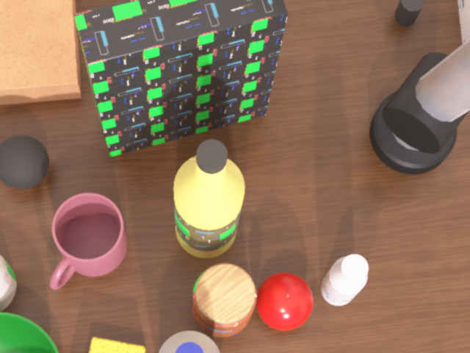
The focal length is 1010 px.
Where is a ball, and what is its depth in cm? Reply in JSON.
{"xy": [23, 162], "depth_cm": 120.0}
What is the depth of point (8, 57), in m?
1.25
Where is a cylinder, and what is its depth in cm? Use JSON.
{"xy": [407, 12], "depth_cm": 130.6}
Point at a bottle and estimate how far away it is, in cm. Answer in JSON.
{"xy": [208, 201], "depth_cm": 103.8}
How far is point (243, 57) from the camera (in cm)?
109.1
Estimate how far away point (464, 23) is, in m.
1.33
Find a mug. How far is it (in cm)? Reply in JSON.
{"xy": [87, 237], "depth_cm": 123.9}
